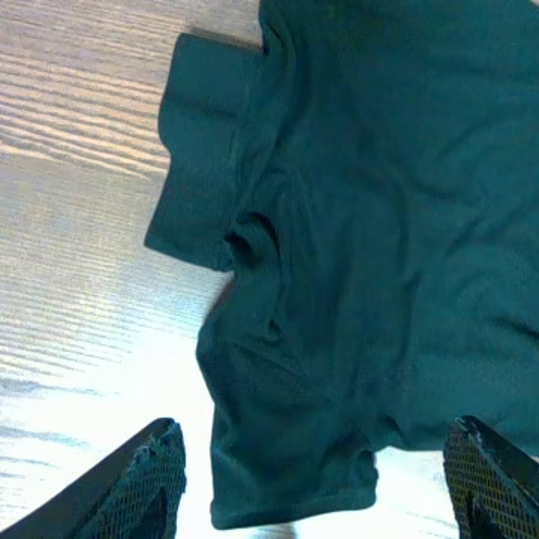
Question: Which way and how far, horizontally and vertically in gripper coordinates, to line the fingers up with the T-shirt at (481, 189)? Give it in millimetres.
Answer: Shift 152 mm to the right and 58 mm down.

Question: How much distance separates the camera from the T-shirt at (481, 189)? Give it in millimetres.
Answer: Somewhere near 446 mm.

